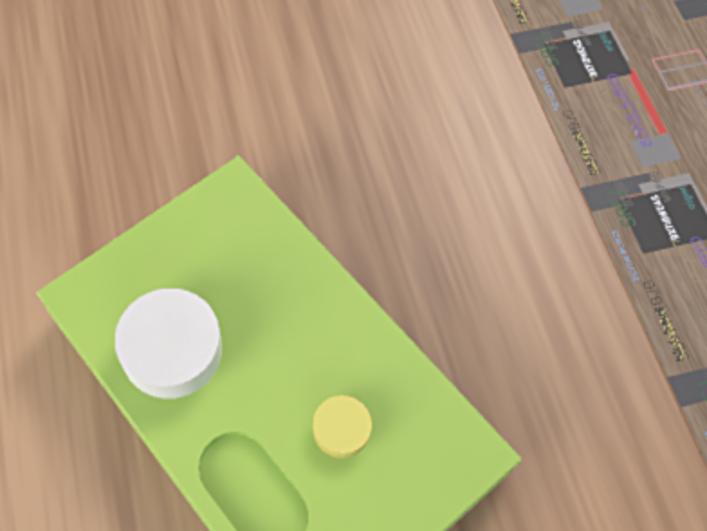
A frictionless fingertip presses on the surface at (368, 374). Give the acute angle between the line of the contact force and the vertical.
about 0 degrees
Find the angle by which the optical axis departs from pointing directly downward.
about 26 degrees
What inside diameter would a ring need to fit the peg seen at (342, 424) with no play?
about 2.0cm
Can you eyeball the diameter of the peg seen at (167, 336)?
about 3.6cm
